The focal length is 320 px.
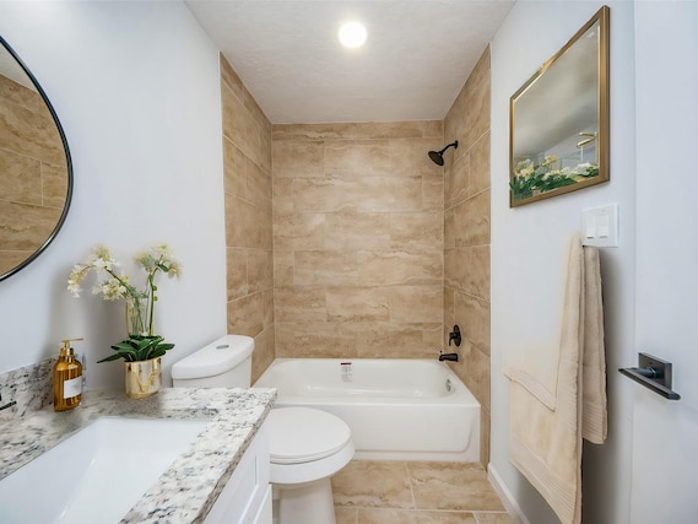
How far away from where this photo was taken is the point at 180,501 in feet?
1.76

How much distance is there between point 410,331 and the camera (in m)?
2.74

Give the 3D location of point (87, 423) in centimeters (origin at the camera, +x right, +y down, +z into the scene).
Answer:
(-64, 40, 79)

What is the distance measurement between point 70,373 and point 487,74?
7.34 feet

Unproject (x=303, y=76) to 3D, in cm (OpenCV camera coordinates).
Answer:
(-29, -120, 206)

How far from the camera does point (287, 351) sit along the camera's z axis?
2.80 meters

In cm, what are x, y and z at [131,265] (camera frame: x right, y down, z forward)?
(-76, 1, 112)

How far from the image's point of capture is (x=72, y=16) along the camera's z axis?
0.93 metres

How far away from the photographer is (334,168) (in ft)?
8.97

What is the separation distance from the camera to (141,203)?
1174mm

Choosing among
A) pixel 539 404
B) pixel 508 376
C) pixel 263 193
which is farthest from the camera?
pixel 263 193

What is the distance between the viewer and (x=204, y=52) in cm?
164

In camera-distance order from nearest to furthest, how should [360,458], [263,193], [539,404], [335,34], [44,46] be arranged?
[44,46] < [539,404] < [335,34] < [360,458] < [263,193]

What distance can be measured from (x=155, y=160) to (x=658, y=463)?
178 cm

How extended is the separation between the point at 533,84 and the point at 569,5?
26 centimetres

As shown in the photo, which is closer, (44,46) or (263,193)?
(44,46)

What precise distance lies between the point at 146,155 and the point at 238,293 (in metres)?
0.99

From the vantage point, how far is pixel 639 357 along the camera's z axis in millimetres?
757

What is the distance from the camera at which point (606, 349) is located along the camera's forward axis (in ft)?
3.07

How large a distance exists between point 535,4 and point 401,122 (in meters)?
1.45

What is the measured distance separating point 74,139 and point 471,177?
195 centimetres

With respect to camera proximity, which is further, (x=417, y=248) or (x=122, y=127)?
(x=417, y=248)

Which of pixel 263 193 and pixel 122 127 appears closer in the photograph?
pixel 122 127
